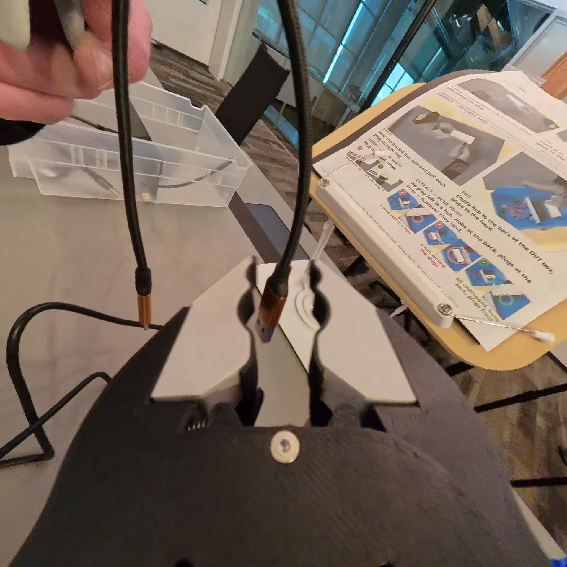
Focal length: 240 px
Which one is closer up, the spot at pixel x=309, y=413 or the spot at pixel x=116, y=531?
the spot at pixel x=116, y=531
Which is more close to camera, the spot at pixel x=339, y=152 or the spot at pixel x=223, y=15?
the spot at pixel x=339, y=152
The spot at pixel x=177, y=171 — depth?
about 361 mm
